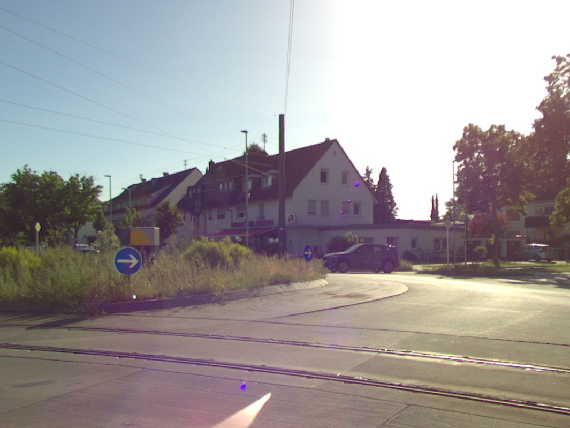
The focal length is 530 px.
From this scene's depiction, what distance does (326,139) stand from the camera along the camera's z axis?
5315 centimetres

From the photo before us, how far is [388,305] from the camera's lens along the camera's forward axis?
35.8 feet

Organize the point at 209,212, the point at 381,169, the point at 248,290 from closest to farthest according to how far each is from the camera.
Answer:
the point at 248,290
the point at 209,212
the point at 381,169

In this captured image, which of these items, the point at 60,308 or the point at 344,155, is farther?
the point at 344,155

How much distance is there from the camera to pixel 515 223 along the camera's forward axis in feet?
221

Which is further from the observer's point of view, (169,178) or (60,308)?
(169,178)

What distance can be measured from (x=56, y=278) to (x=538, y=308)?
1019 cm

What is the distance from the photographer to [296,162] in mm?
50115

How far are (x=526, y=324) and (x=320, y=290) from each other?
6.07m

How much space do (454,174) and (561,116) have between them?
1091 cm

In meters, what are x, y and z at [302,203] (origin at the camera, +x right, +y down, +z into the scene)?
(1.55, -0.86, 46.30)

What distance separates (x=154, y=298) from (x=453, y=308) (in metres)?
6.12

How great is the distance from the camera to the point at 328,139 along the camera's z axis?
48.9 meters

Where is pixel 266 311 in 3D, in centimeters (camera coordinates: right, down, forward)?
(-35, 181, 1017)

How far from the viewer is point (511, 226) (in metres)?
67.8

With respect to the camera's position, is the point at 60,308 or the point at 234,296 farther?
the point at 234,296

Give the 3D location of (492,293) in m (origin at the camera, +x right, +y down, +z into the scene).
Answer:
(5.58, 2.06, 13.95)

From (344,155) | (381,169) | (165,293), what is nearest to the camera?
(165,293)

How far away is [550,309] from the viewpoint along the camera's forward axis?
32.5 feet

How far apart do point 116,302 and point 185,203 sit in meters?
53.4

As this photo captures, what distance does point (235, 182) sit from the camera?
56946 millimetres

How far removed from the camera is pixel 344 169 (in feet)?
162

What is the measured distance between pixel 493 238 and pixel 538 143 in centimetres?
2119
